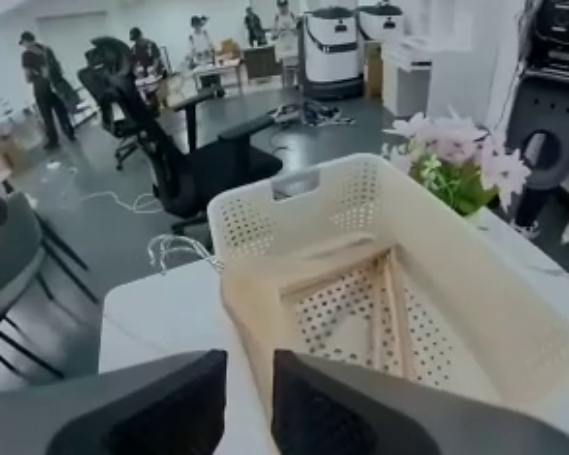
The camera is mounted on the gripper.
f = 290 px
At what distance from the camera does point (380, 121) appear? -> I'd estimate 109 inches.
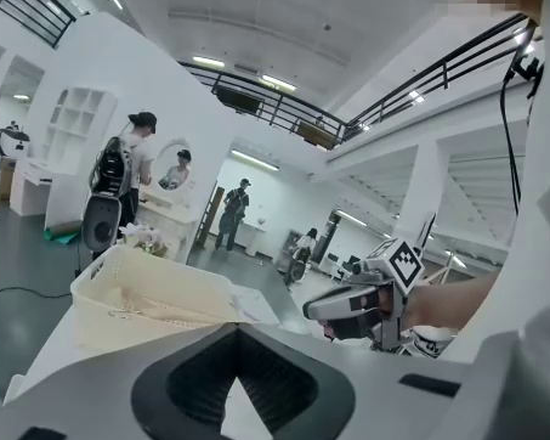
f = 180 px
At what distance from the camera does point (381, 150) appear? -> I'd estimate 88 inches.
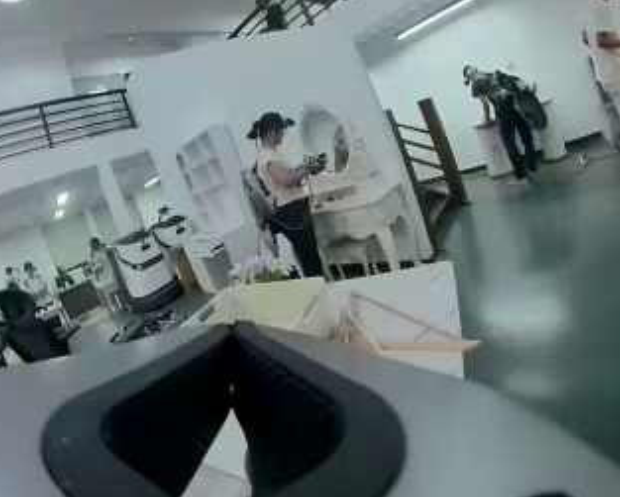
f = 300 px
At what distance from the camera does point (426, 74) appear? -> I'd estimate 145 inches.
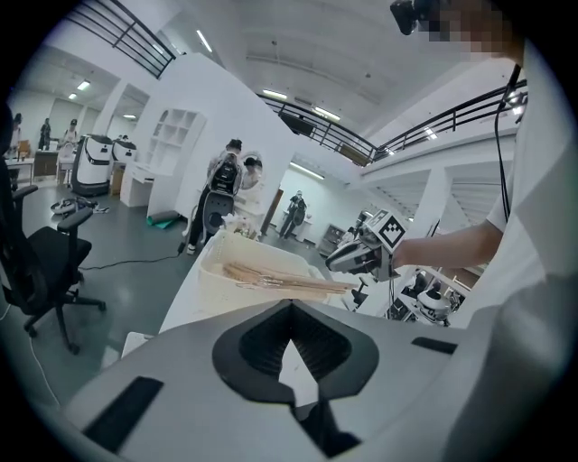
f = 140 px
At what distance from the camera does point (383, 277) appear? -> I'd estimate 11 inches.
